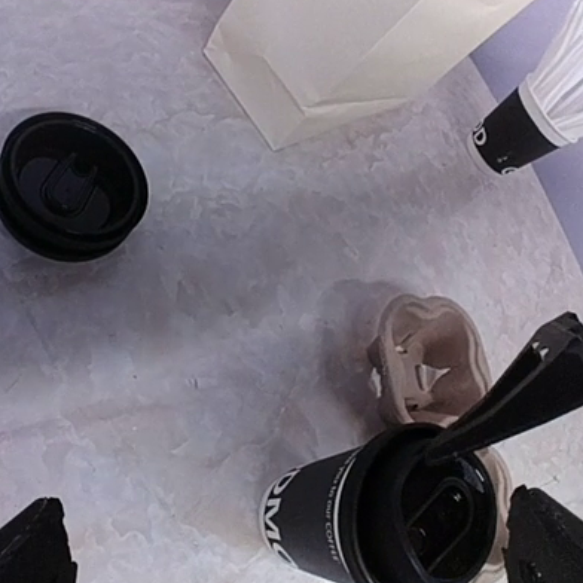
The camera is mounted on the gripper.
> Would nudging the camera leftward bring the cream paper bag at [384, 9] closer to the middle of the view?
no
> Does the cream paper bag at [384, 9] come before or after the image centre in a right-to-left scan?
before
